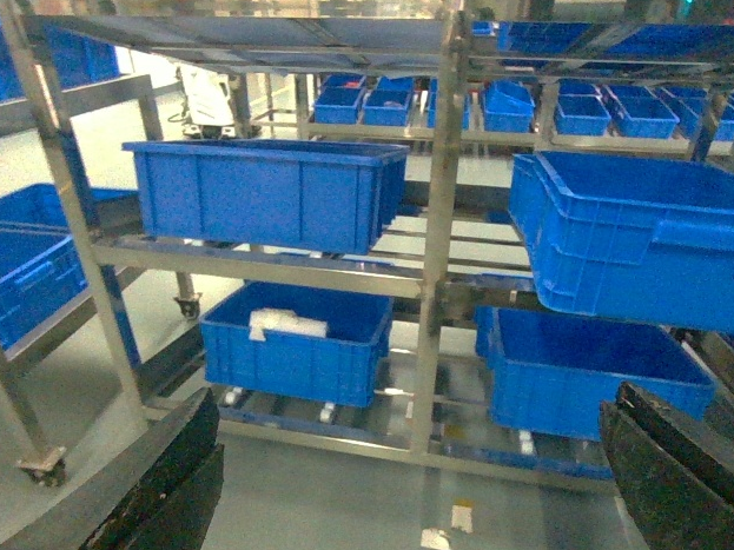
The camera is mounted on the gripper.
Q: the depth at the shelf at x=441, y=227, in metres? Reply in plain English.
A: The camera is 0.745 metres from the shelf at x=441, y=227.
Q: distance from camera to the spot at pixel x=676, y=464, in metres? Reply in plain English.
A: That's 0.078 metres.
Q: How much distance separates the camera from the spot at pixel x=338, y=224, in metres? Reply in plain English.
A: Maybe 0.850 metres.
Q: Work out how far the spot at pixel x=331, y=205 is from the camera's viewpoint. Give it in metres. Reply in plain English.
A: About 0.839 metres from the camera.
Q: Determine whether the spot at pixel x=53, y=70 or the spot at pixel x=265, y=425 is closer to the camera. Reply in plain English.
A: I'd say the spot at pixel x=53, y=70.
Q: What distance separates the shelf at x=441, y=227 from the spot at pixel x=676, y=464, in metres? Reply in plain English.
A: I get 0.678 metres.
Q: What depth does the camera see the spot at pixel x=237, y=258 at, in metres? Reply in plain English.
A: Estimated at 0.859 metres.
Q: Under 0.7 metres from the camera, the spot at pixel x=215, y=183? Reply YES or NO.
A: NO.
